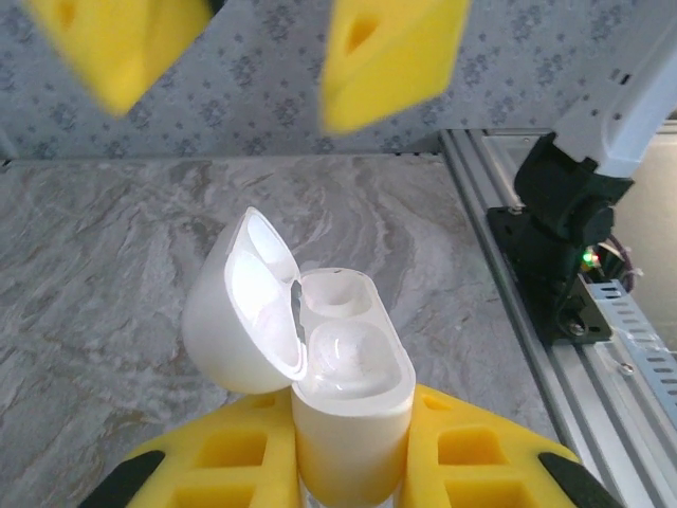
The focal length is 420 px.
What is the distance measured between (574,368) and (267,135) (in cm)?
54.6

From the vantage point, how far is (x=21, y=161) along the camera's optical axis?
630mm

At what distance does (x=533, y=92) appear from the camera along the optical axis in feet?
2.14

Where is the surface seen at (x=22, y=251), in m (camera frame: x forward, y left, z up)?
(0.476, 0.372, 0.004)

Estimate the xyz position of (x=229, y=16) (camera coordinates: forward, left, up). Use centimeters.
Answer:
(55.7, 15.5, 32.3)

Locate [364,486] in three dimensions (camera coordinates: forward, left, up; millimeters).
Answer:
(68, -3, -38)

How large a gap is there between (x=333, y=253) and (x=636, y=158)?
0.984 feet

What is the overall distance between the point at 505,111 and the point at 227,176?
45.3 centimetres

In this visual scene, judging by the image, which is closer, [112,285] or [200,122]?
[112,285]

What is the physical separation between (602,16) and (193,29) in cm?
67.0

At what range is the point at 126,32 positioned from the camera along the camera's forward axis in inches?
3.61

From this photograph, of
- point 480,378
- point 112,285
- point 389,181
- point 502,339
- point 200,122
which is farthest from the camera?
point 200,122

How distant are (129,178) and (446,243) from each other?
1.452 feet

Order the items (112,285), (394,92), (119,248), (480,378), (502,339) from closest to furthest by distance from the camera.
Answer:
(394,92), (480,378), (502,339), (112,285), (119,248)

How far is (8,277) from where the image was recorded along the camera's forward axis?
0.45 m

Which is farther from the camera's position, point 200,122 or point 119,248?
point 200,122

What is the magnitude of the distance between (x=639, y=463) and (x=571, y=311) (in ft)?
0.45

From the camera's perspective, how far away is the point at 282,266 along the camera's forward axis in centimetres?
9.6

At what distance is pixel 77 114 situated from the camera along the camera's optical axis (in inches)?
25.28

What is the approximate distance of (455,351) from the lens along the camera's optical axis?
15.39 inches

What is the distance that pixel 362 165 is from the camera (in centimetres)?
61.0

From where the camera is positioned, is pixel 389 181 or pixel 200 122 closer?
pixel 389 181

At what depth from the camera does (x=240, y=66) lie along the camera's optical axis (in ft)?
1.98
